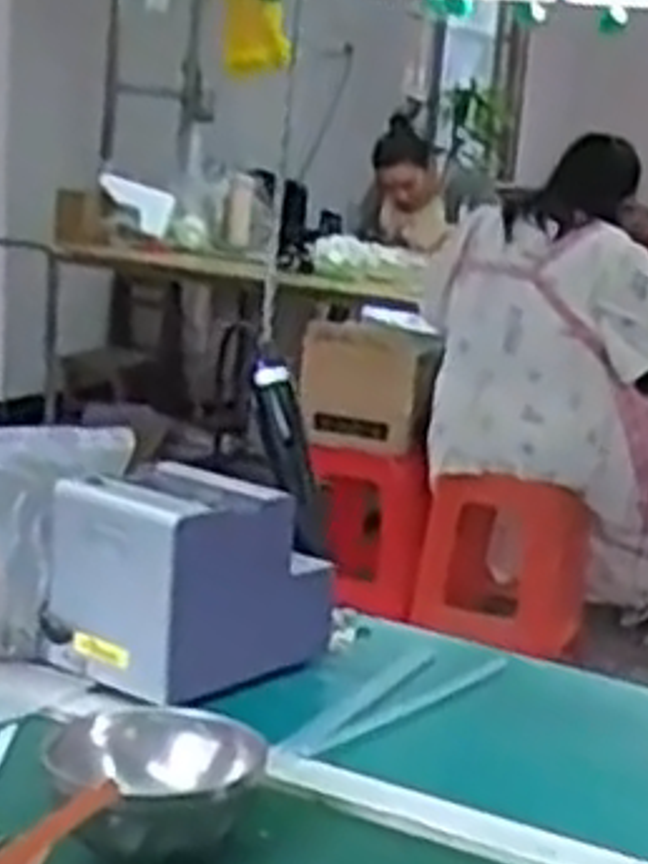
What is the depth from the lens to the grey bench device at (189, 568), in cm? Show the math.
Edges: (46, 582), (334, 582)
Physical size across the line of sight ≈ 22.1 cm
Apparent size = 334 − 46 = 288 px
Focal length ≈ 1510 px
Depth = focal length × physical size ÷ apparent size = 1510 × 22.1 ÷ 288 = 115.9 cm
